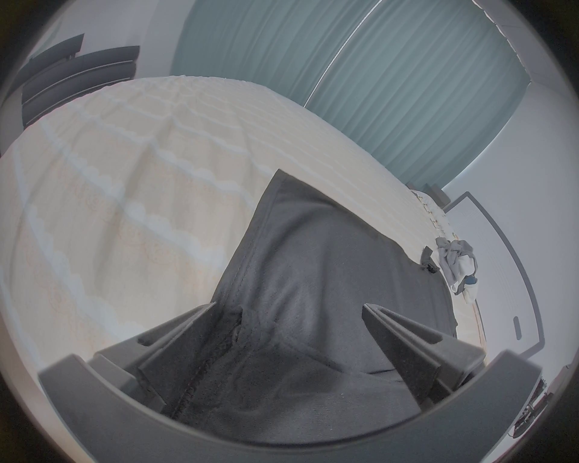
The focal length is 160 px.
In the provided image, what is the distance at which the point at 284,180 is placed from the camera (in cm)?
20.5

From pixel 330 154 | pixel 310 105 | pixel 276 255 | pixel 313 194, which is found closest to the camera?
pixel 276 255

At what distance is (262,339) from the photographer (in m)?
0.089

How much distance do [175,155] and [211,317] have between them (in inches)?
6.84

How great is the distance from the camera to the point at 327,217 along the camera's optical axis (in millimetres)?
195

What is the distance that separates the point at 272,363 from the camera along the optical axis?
0.263ft

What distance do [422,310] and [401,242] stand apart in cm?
16.5

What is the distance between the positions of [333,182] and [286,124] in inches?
9.98

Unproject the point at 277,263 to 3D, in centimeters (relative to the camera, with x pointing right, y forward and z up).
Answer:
(-1.0, 13.0, -2.7)

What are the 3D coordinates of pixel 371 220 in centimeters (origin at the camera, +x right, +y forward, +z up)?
(16.3, 28.8, 2.3)

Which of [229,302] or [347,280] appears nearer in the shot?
[229,302]

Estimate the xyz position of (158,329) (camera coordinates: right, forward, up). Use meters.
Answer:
(-0.057, 0.049, -0.043)

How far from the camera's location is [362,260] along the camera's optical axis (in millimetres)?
181

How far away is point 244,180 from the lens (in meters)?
0.172

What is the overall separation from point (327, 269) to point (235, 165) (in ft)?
0.531

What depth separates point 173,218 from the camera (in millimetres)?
111

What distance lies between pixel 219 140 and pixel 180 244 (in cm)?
17.2

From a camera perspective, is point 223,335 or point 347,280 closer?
point 223,335

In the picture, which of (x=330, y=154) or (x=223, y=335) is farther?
(x=330, y=154)

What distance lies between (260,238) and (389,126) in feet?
5.329

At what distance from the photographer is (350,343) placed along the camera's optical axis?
115 millimetres

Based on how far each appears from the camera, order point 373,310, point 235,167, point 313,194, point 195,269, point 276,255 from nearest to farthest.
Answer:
point 373,310 → point 195,269 → point 276,255 → point 235,167 → point 313,194

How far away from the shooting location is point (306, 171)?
10.53 inches
